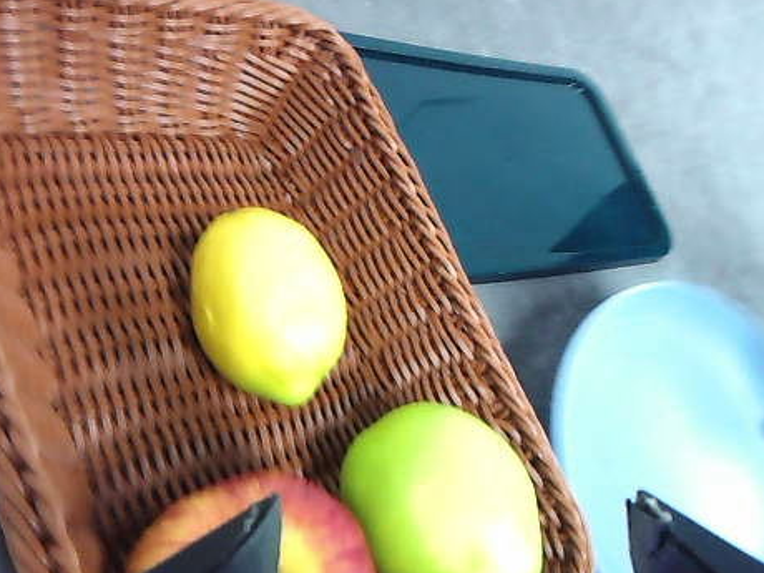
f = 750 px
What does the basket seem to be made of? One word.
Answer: Wicker
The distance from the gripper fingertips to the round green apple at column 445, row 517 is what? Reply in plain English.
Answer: Around 125 mm to the round green apple at column 445, row 517.
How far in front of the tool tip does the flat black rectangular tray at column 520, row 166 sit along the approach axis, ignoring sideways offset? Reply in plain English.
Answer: 398 mm in the pointing direction.
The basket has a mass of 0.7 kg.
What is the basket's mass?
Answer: 0.7 kg
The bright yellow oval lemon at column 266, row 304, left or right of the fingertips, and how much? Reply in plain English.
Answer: Maybe 69 mm to the left.
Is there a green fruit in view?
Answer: Yes, in the basket.
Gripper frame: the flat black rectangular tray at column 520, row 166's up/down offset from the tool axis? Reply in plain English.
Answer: You need 21 mm up.
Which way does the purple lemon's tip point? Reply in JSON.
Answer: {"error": "the lemon is yellow, not purple", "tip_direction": "toward the bottom of the photo"}
